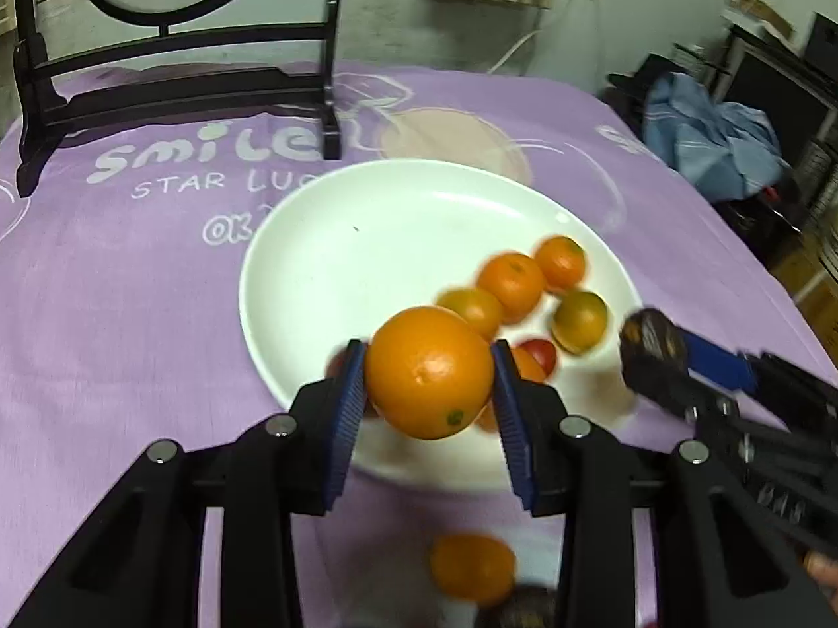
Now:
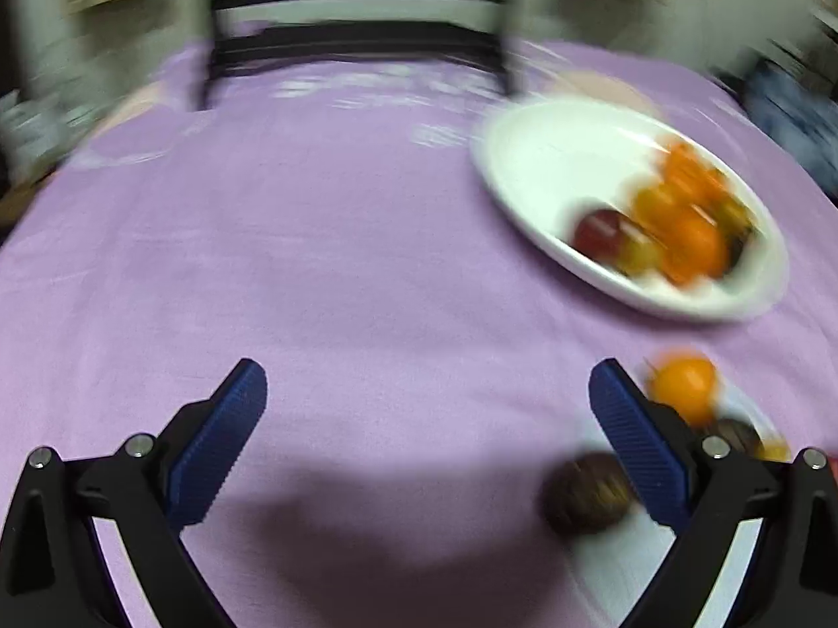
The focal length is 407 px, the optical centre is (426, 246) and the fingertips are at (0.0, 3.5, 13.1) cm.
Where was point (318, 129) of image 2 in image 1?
[107, 230]
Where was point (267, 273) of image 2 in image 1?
[51, 426]
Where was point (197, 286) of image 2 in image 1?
[4, 440]
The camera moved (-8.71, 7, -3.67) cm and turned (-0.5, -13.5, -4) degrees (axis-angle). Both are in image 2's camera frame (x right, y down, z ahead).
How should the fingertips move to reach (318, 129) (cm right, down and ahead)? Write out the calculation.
Match in image 1: (107, 230)
Lens distortion: noticeable, but triangulation still works here
With the camera's turn undone = (107, 230) rotated by (0.5, 13.5, 4) degrees = (241, 213)
Shift in y = 213 - 129 = 84 px
Pixels from centre = 213 - 246 = -33 px
Depth = (focal length × move down - pixels from centre × move ahead) / shift = (407 × 7 - (-33) × (-3.67)) / 84 = (2849 - 121.11) / 84 = 2727.89 / 84 = 32.5 cm
Right of the camera ≈ -9.1 cm
Down from the camera ≈ -9.8 cm
From the fingertips = (right, down, depth) - fingertips = (-9.1, -9.8, 32.5) - (0.0, 3.5, 13.1) = (-9.1, -13.3, 19.4) cm
Is that point where the fingertips would close? no
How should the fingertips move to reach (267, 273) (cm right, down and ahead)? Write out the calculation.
Match in image 1: (51, 426)
Lens distortion: too large to triangulate
Depth by eye ≈ 21.7 cm
Right of the camera ≈ -9.0 cm
Down from the camera ≈ 1.5 cm
From the fingertips = (right, down, depth) - fingertips = (-9.0, 1.5, 21.7) - (0.0, 3.5, 13.1) = (-9.0, -2.0, 8.6) cm
Is that point where the fingertips would close? no
